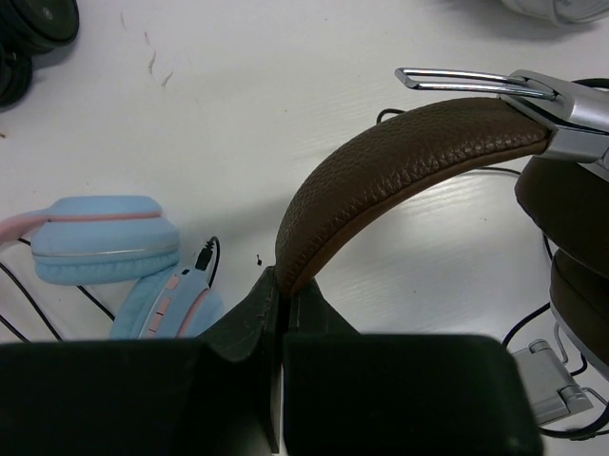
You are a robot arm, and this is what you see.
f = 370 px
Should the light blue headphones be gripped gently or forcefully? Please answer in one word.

Gently

Nearer to camera: the spot at (566, 312), or the spot at (382, 39)?

the spot at (566, 312)

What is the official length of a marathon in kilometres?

42.195 kilometres

What's farther from the viewpoint: the spot at (402, 401) or the spot at (203, 206)?

the spot at (203, 206)

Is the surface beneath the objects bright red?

No, the surface is a whitish colour.

How far back from the lens is the spot at (25, 218), in metres?

0.242 m

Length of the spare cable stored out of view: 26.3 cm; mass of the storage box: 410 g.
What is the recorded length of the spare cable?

26.3 cm

Guess how far the brown headband at (400, 153) is from the lens. Use metres.

0.095 m

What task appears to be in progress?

Picking up headphones

